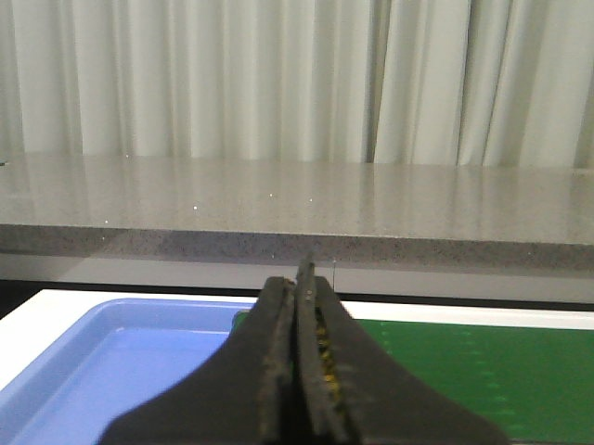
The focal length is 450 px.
- Which is the more faraway one, the point at (378, 167) or the point at (91, 270)?
= point at (378, 167)
- farther from camera: the point at (432, 15) or the point at (533, 357)?
= point at (432, 15)
- What distance is the point at (349, 136) from the camera at? (in mm) Just the number.
= 1214
- What is the depth value of the point at (472, 283)? (in mm) Just the number.
= 622
- Any idea how far the point at (378, 167) is from the point at (109, 353)? (in mm) Just the number.
= 811
- Between the point at (472, 283) and the point at (91, 270), how far is it? (in mm) Just the number.
= 532
- What's the z-distance of the point at (109, 353) from the camera? (in mm) Just the number.
= 494
- Based on this photo, what's the distance between the point at (432, 15) and the point at (349, 136)? (in mm) Just the number.
= 353
